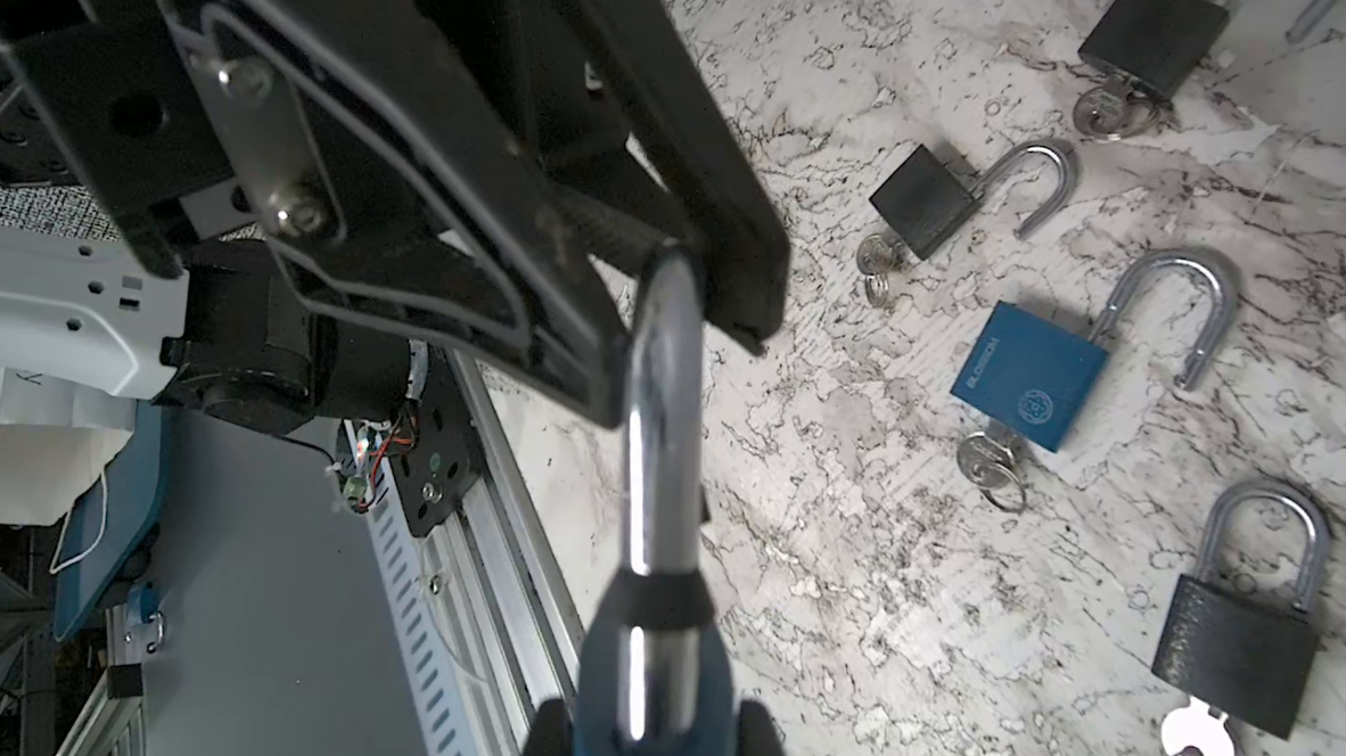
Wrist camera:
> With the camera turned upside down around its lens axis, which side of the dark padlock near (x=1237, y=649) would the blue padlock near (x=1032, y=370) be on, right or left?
Right
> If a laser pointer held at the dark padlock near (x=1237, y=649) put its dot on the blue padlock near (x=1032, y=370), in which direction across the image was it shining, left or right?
Left
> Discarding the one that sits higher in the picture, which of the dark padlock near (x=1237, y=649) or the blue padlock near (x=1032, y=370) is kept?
The dark padlock
